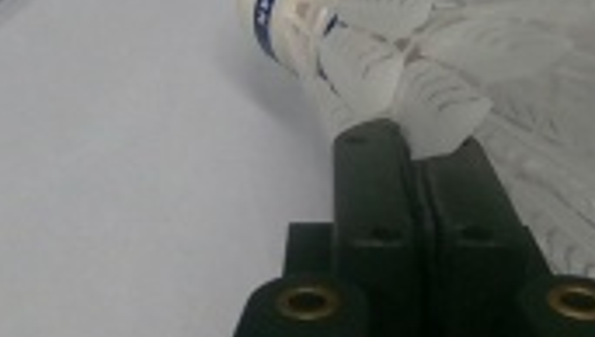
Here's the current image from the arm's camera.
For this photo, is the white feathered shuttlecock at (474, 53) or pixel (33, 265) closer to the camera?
The white feathered shuttlecock at (474, 53) is nearer the lens.

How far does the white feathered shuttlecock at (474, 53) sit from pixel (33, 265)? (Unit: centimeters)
Close to 10.6 cm.

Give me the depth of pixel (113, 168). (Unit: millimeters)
It's 175 mm away.

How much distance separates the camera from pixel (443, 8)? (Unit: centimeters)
12.7 cm.

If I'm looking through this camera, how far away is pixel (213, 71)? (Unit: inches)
It's roughly 7.2 in from the lens.

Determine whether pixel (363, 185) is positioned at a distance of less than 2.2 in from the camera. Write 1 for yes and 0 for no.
0

